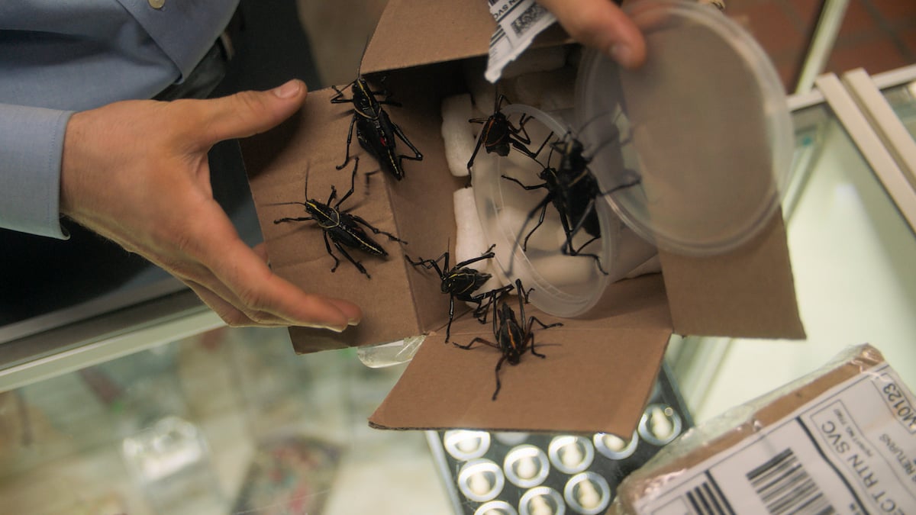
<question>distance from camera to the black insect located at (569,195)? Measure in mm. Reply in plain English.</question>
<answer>Roughly 286 mm.</answer>
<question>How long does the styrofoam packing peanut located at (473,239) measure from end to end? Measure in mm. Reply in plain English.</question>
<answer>About 54 mm, I think.</answer>
